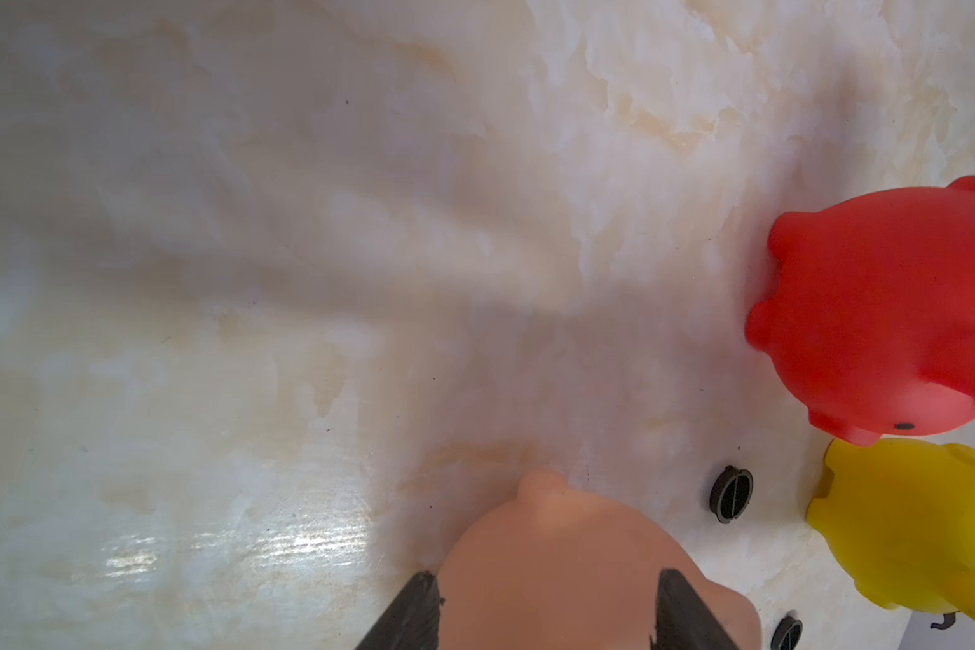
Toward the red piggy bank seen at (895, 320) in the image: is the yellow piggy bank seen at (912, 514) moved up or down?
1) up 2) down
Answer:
1)
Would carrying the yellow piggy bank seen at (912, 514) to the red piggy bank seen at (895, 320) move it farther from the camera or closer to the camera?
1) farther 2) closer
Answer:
2)
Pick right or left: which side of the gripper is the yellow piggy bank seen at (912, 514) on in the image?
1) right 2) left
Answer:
1)
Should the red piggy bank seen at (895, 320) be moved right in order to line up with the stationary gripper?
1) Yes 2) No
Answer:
2)
